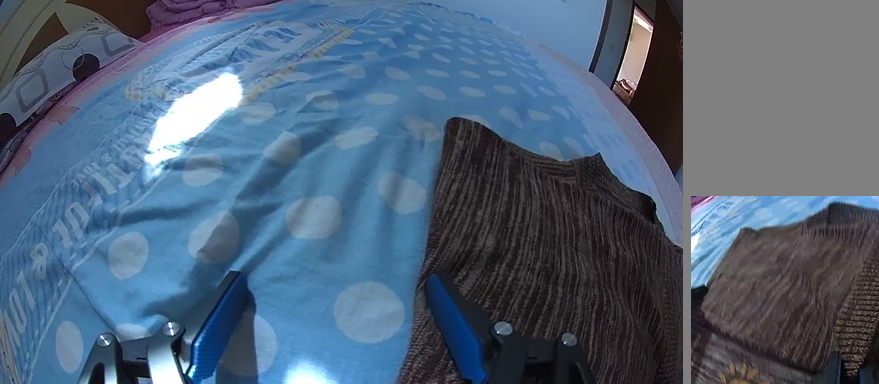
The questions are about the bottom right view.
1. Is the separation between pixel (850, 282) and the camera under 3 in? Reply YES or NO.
NO
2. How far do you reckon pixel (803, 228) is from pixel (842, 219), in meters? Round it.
0.05 m
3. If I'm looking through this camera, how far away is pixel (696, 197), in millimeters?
1066 mm
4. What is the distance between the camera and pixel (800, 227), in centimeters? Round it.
26 cm
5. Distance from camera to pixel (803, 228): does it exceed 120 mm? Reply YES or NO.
YES
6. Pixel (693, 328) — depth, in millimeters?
219 mm
